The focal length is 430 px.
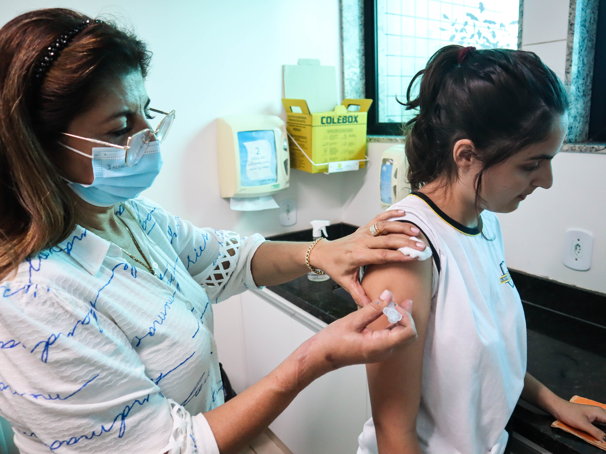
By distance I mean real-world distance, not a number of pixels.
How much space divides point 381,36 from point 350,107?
0.45 meters

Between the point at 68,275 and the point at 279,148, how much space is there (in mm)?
1320

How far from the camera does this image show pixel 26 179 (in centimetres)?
73

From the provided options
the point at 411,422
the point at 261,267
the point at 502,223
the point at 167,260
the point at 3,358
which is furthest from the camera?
the point at 502,223

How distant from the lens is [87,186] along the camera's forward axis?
85 centimetres

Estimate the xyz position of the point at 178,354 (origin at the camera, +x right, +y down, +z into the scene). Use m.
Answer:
(-0.25, 0.26, 0.88)

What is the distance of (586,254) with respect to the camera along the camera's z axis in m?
1.34

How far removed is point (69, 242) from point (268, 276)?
1.85 ft

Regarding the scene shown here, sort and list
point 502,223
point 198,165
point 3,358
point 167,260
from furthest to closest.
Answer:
point 198,165, point 502,223, point 167,260, point 3,358

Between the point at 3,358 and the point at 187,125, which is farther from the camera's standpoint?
the point at 187,125

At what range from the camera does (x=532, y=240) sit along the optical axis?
4.89 ft

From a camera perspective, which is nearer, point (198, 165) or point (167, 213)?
point (167, 213)

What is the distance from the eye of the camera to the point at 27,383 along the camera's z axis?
67 centimetres

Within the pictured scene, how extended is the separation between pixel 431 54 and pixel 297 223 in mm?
1075

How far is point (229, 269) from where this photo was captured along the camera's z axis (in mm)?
1235

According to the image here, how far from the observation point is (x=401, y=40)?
2148 mm

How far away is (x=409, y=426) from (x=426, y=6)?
1.90m

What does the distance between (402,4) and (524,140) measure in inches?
61.0

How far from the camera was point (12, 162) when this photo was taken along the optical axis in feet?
2.39

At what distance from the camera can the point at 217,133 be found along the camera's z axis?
1878 mm

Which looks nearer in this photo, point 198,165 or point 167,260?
point 167,260

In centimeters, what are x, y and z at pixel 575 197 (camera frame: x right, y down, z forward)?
(87, -9, 134)

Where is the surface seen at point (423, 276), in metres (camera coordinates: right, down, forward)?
(0.23, 0.10, 0.82)
